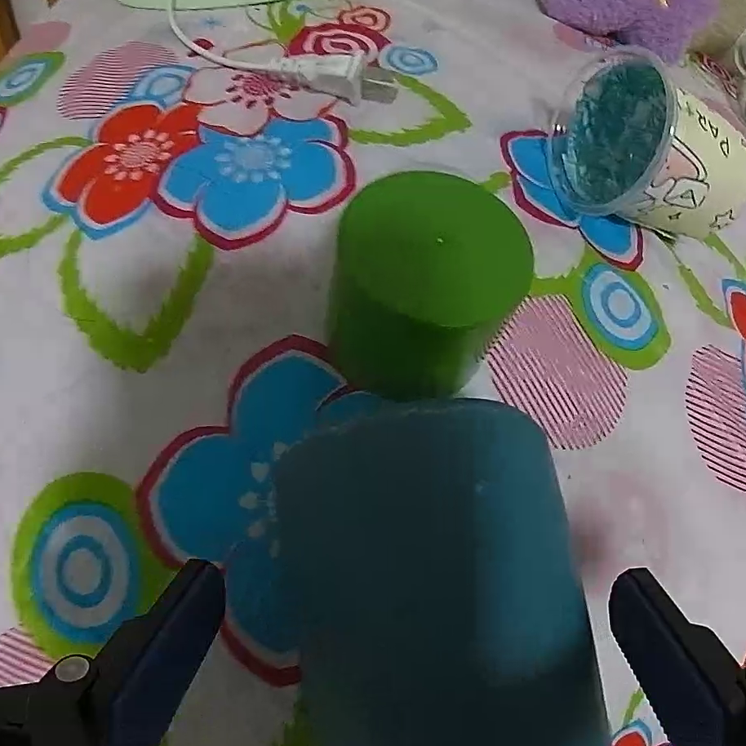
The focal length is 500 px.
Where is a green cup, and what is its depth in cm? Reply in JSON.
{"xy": [433, 259], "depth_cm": 11.2}
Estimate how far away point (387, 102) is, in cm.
18.7
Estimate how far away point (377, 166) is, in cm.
17.3
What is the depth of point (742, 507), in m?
0.169
